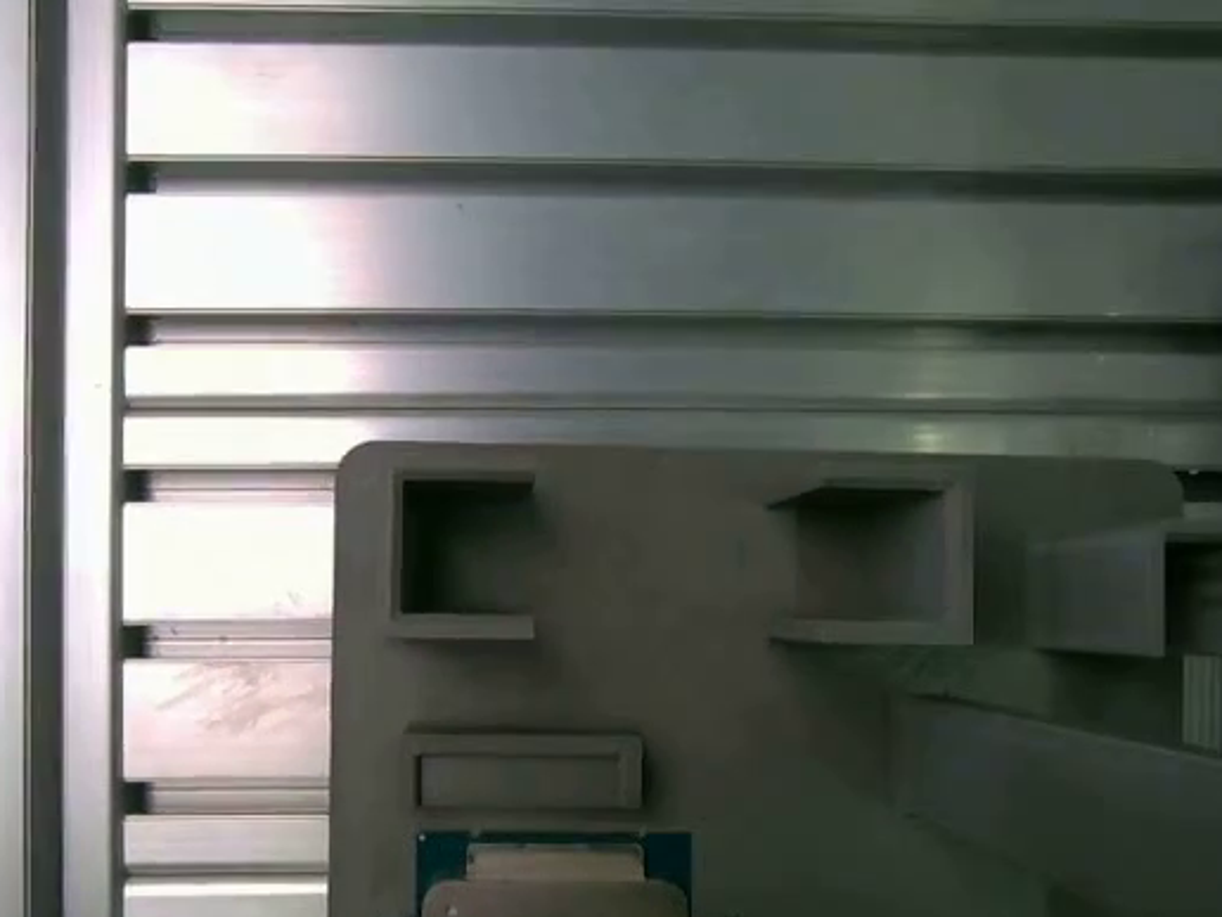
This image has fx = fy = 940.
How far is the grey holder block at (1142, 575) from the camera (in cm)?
20.6
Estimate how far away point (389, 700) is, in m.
0.234
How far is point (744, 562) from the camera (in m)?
0.236
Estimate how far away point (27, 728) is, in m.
0.236
